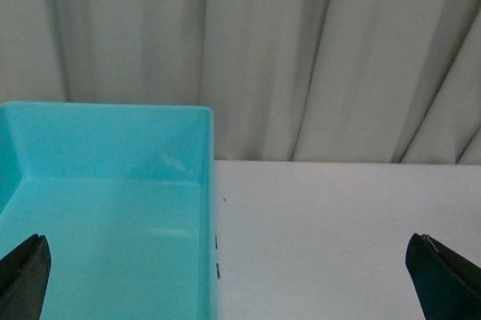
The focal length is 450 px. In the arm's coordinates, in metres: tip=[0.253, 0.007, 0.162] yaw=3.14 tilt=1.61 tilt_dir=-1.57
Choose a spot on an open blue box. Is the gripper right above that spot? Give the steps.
Open blue box: pixel (195, 139)
Spot straight below the gripper: below the image
Error right in the image ≈ 0.011 m
Error up in the image ≈ 0.381 m
Image right, in the arm's axes = (cos(yaw), sin(yaw)) = (cos(3.14), sin(3.14)) = (-1.000, 0.002)
Image up, in the arm's axes = (-sin(yaw), cos(yaw)) = (-0.002, -1.000)
Move = error right × image right + error up × image up = 0.011 × (-1.000, 0.002) + 0.381 × (-0.002, -1.000) = (-0.012, -0.381) m
New position = tip + move = (0.253, 0.007) + (-0.012, -0.381) = (0.241, -0.374) m
Distance to move = √((-0.012)² + (-0.381)²) = 0.381 m
Lined up (within 0.02 m)? 0.381 ≥ 0.02, so no
